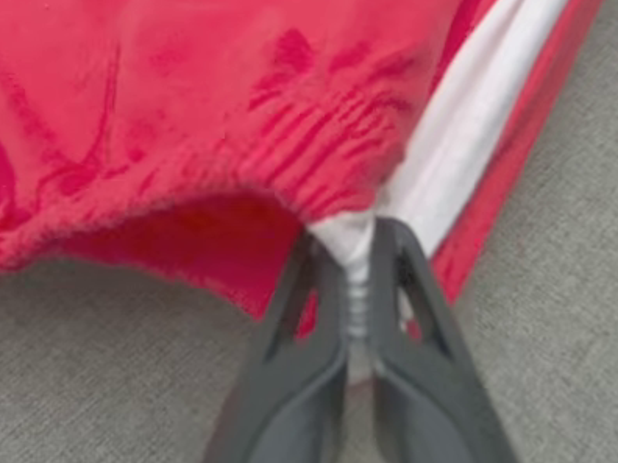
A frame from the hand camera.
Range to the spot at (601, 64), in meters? 0.245 meters.
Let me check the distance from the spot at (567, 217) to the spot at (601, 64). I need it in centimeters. 6.6 centimeters.
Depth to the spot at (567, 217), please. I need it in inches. 8.3 inches.
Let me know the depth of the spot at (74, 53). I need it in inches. 9.2 inches.
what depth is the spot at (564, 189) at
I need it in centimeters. 21.6 centimeters.
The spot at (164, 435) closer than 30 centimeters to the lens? Yes.
